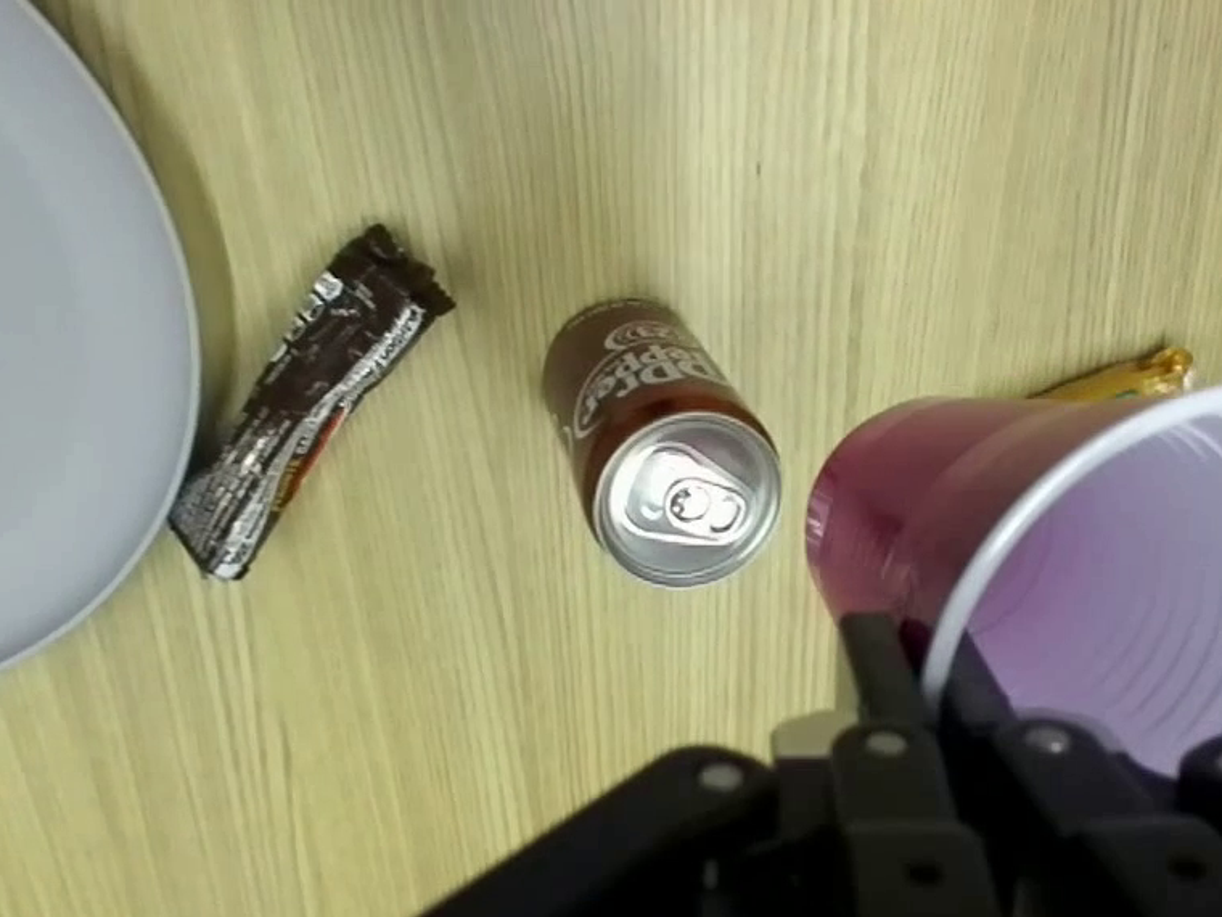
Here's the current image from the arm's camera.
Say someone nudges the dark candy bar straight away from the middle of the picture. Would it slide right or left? Left
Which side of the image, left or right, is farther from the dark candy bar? Right
